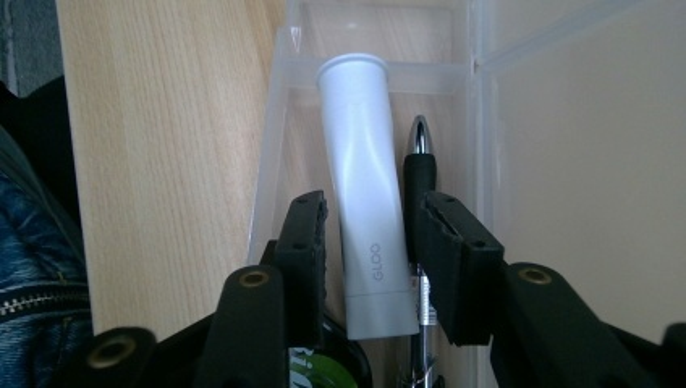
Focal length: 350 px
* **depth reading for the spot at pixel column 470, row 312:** 2.8 inches.
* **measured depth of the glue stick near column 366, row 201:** 3.9 inches.
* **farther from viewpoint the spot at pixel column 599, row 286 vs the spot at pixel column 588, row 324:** The spot at pixel column 599, row 286.
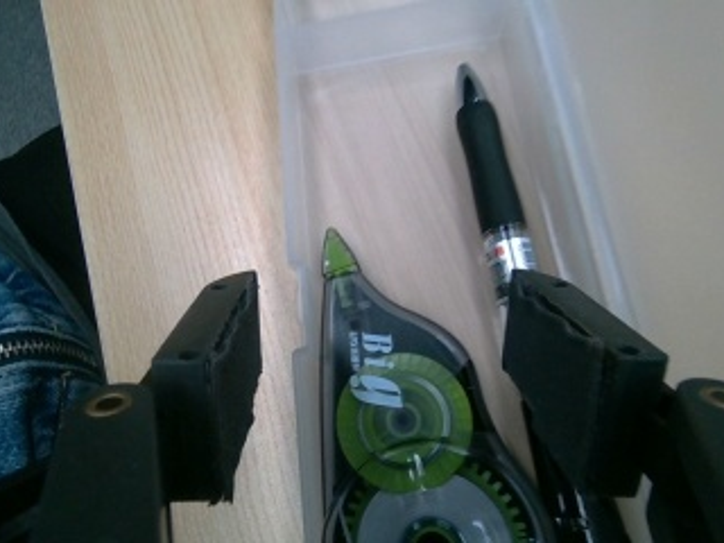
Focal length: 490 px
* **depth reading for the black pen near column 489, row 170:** 5.3 inches.
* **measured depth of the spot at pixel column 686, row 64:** 5.9 inches.
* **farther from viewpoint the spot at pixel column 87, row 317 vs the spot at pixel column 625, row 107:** The spot at pixel column 87, row 317.
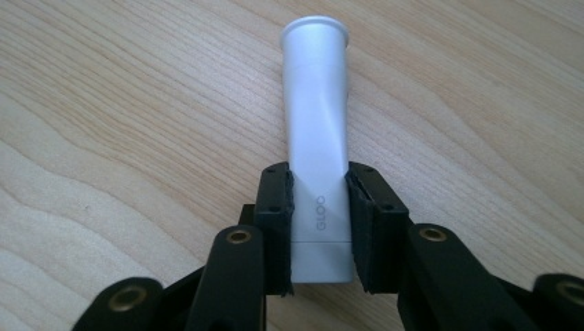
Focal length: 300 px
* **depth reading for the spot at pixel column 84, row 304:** 4.0 inches.
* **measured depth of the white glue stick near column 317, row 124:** 3.2 inches.
